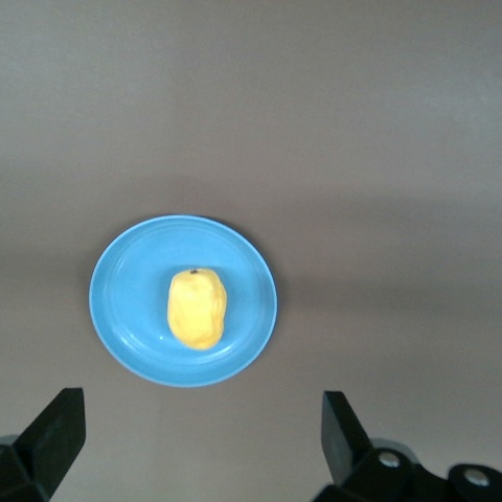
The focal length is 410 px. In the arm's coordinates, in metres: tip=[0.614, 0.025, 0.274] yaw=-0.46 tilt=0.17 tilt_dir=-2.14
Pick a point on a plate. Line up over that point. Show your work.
Plate: at (137, 267)
Spot straight below the gripper: (225, 239)
Gap right in the picture ≈ -0.094 m
Gap up in the picture ≈ -0.031 m
Picture right, in the arm's axes = (cos(yaw), sin(yaw)) = (cos(-0.46), sin(-0.46)) = (0.896, -0.444)
Picture up, in the arm's axes = (-sin(yaw), cos(yaw)) = (0.444, 0.896)
Move = gap right · picture right + gap up · picture up = -0.094 · (0.896, -0.444) + (-0.031) · (0.444, 0.896) = (-0.098, 0.014) m
Target = tip + move = (0.614, 0.025) + (-0.098, 0.014) = (0.516, 0.039) m
Distance to move = √((-0.098)² + 0.014²) = 0.099 m
Already lined up (within 0.02 m)? 0.099 ≥ 0.02, so no
